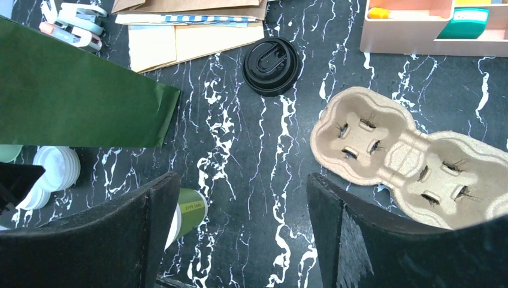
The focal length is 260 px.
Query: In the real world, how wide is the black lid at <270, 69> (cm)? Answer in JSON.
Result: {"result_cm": 8.1}
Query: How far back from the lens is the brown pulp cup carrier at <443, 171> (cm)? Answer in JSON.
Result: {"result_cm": 31.0}
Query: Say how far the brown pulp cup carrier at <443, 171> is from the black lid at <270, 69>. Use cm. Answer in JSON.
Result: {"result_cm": 26.0}
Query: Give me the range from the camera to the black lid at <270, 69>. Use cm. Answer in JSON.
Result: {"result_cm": 38.2}
